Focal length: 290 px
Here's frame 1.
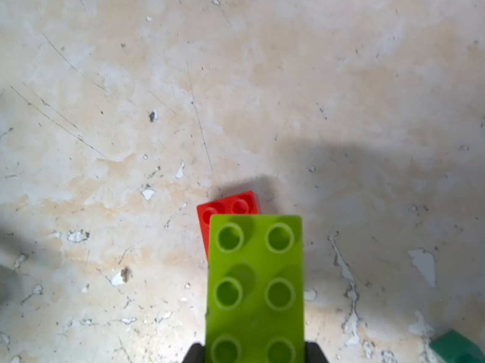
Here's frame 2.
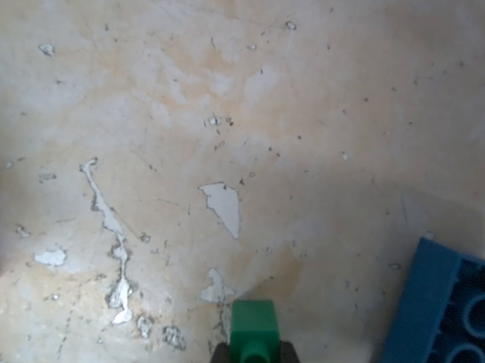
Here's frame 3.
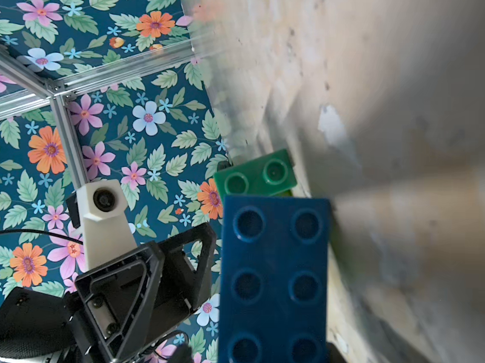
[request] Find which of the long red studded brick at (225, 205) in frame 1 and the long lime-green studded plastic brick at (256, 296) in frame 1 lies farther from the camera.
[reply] the long red studded brick
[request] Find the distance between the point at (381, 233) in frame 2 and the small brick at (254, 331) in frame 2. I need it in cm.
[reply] 5.8 centimetres
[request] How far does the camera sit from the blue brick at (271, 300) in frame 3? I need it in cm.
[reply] 7.8 centimetres
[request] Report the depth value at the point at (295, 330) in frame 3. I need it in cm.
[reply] 7.7 centimetres
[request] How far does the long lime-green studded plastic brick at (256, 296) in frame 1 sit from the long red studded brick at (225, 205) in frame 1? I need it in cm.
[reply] 7.2 centimetres
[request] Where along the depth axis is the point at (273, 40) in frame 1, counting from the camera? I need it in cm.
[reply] 17.5 centimetres
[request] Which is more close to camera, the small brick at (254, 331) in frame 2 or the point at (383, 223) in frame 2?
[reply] the small brick at (254, 331) in frame 2
